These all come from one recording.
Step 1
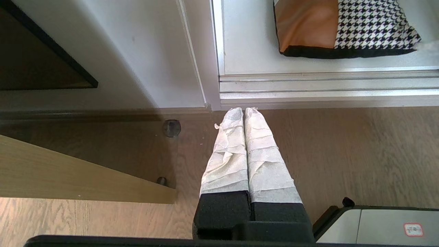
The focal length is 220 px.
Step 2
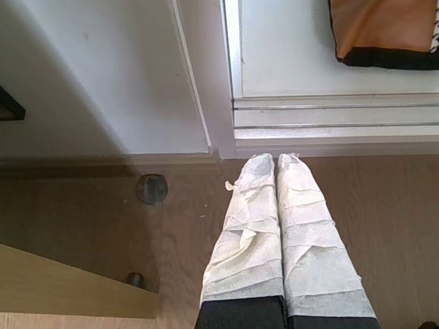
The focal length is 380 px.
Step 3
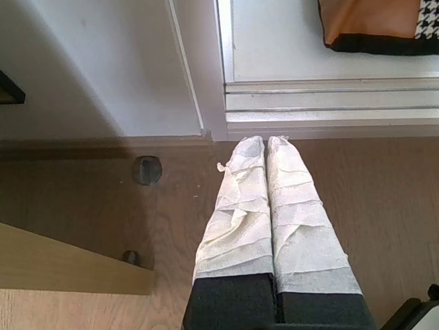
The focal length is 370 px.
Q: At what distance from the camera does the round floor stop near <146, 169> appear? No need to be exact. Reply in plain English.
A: By my estimate, the round floor stop near <146, 169> is 0.77 metres from the camera.
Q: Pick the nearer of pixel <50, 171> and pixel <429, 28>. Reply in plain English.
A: Between pixel <429, 28> and pixel <50, 171>, the nearer to the camera turns out to be pixel <429, 28>.
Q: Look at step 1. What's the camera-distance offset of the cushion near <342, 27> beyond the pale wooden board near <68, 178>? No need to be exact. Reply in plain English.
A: Relative to the camera, the cushion near <342, 27> is deeper than the pale wooden board near <68, 178> by 0.43 metres.
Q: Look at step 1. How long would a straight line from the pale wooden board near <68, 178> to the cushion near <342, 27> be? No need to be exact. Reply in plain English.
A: Taking depth into account, the pale wooden board near <68, 178> and the cushion near <342, 27> are 0.77 metres apart.
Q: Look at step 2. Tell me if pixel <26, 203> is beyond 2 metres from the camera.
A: No
